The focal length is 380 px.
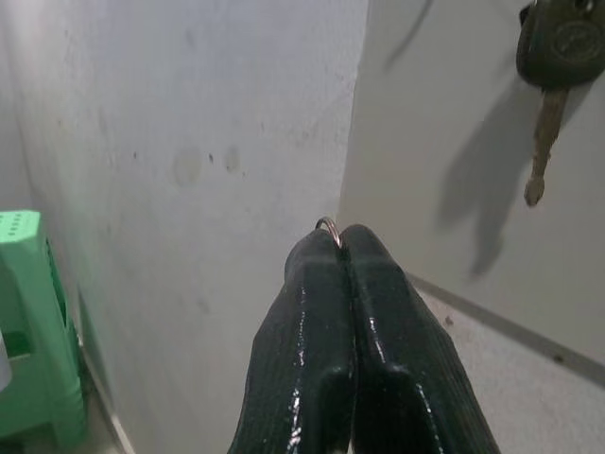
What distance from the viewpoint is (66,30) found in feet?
2.582

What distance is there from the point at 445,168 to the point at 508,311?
0.246ft

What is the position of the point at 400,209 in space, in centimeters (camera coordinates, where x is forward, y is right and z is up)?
(22.1, 5.7, 0.8)

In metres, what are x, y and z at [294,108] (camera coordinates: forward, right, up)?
(0.283, -0.005, 0.084)

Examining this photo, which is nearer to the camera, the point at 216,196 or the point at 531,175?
the point at 531,175

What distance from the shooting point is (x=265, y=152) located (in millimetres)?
319

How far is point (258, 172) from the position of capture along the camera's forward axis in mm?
331

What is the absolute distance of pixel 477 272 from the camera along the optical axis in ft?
0.626

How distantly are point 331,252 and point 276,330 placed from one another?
25 mm

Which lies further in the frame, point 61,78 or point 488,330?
point 61,78

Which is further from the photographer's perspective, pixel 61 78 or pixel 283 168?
pixel 61 78

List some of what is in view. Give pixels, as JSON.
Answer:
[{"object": "thin metal key ring", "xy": [328, 225]}]

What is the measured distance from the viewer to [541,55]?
13.4 cm

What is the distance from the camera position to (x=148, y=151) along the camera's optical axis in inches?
20.74

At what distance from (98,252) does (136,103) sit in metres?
0.462

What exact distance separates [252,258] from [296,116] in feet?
0.469

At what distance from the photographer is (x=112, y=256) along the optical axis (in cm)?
78.5

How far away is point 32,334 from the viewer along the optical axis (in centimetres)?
90.6
